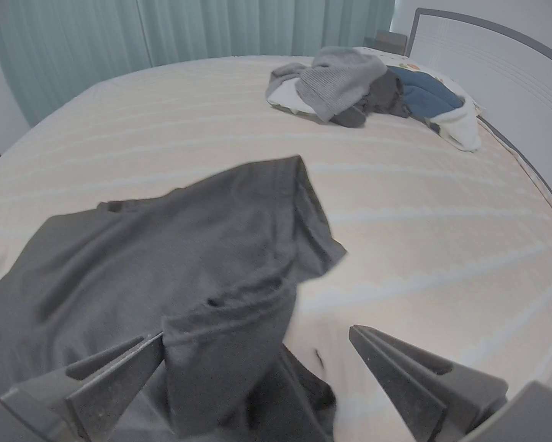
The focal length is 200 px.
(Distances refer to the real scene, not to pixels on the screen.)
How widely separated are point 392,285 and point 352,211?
0.08 m

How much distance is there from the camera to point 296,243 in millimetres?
150

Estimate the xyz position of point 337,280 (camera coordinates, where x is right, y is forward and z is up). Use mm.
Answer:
(48, 147, -45)

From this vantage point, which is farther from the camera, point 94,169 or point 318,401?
point 94,169

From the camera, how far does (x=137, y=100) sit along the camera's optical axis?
1.372 ft

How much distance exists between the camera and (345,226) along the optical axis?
0.18 m

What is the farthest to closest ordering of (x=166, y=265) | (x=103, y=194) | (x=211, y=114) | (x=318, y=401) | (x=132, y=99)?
(x=132, y=99), (x=211, y=114), (x=103, y=194), (x=166, y=265), (x=318, y=401)

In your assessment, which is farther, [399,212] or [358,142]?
[358,142]

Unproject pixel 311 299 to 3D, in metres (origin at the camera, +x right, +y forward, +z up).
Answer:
(0.026, 0.135, -0.056)

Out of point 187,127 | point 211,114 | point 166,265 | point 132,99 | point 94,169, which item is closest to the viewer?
point 166,265

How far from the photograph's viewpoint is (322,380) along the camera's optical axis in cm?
10.0

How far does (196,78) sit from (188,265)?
681 mm

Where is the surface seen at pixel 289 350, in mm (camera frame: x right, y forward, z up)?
(10, 108, -79)

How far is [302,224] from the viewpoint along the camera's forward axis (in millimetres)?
157

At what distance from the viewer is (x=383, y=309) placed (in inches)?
5.24

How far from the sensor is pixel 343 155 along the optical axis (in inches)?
10.14

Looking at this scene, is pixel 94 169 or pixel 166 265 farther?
pixel 94 169

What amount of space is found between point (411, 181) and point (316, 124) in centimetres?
17.0

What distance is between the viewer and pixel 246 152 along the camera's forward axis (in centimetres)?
24.5

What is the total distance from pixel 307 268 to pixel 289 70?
42.8 centimetres

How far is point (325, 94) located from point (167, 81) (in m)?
0.59

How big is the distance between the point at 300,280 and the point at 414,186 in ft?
0.67

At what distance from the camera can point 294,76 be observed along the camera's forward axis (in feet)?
1.17
